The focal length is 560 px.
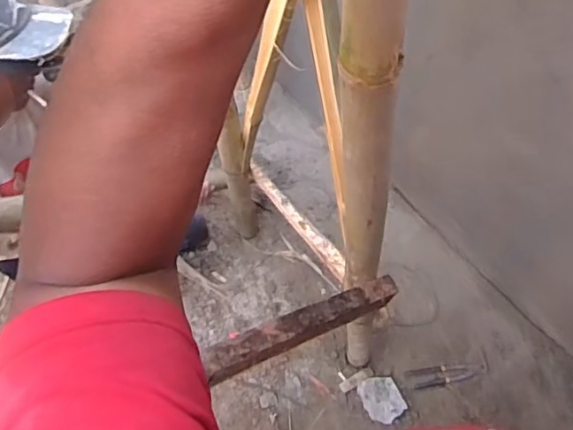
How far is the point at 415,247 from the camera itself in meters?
1.62

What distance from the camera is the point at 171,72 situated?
226 millimetres

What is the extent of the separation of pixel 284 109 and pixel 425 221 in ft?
1.99

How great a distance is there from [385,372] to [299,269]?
14.89 inches

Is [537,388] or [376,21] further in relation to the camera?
[537,388]

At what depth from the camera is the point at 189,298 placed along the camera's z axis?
1.63 m

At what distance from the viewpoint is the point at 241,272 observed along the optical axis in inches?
67.44

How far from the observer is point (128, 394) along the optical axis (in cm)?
25.8

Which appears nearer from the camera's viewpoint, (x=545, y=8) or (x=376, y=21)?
(x=376, y=21)

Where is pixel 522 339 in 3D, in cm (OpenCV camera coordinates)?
(65.3, 34.5, 157.6)

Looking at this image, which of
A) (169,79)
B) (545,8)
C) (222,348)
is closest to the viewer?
(169,79)

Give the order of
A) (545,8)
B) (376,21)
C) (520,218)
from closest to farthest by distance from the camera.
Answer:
(376,21), (545,8), (520,218)

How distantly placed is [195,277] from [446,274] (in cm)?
73.0

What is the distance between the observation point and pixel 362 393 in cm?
155.3

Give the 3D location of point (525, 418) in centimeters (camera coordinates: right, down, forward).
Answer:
(64.8, 55.3, 154.5)

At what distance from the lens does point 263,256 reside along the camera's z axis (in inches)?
67.10

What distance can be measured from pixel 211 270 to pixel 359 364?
51.5 cm

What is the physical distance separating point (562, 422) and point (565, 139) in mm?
782

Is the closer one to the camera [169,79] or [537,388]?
[169,79]

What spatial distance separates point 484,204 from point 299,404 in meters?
0.74

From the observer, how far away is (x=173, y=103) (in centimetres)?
24.0

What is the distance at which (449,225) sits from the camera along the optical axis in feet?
5.23

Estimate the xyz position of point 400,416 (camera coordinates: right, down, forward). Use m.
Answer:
(0.305, 0.542, 1.533)
